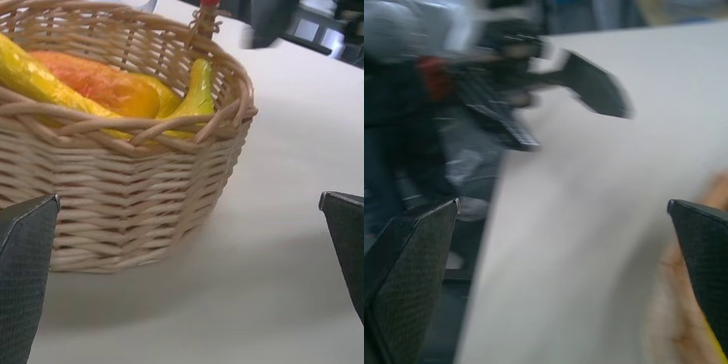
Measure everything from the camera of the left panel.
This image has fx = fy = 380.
Q1. Find the depth of the basket at column 117, row 197. Answer in centimetres.
A1. 19.2 cm.

Q2. What's the distance from my viewpoint to the banana at column 20, row 66 in centimetres?
A2. 18.4 cm.

Q3. Range to the spot at column 43, row 129 in centimetres?
A3. 16.7 cm.

Q4. What distance is there between the banana at column 20, row 66 and the spot at column 10, row 279 in centimetres?
A4. 14.8 cm.

Q5. How far into the scene is the mango at column 108, row 86, counting from the camera in centimetres?
A5. 23.7 cm.

